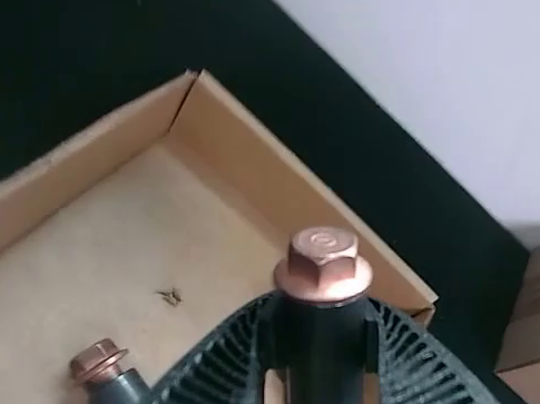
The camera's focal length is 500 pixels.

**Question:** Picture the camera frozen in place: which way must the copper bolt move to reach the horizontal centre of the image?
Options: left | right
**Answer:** right

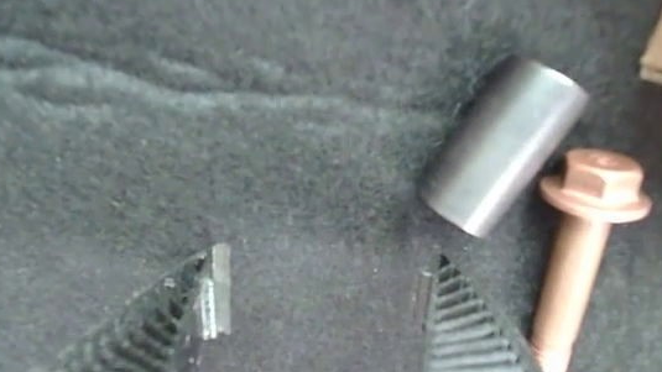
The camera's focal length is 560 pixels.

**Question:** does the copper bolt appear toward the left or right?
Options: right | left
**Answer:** right

